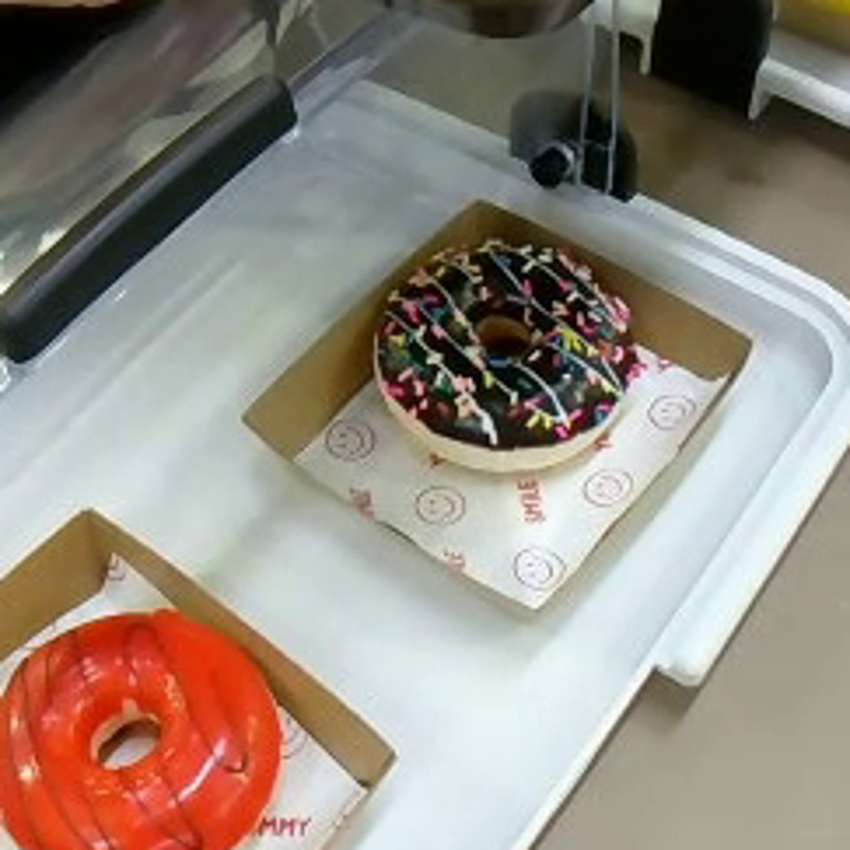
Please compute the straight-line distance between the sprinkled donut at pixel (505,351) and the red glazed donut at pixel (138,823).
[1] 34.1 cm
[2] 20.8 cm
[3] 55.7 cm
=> 2
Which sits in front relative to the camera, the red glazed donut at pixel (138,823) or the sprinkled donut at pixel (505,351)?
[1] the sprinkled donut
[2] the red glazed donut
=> 2
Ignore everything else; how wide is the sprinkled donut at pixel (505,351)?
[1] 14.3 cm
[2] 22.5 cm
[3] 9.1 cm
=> 3
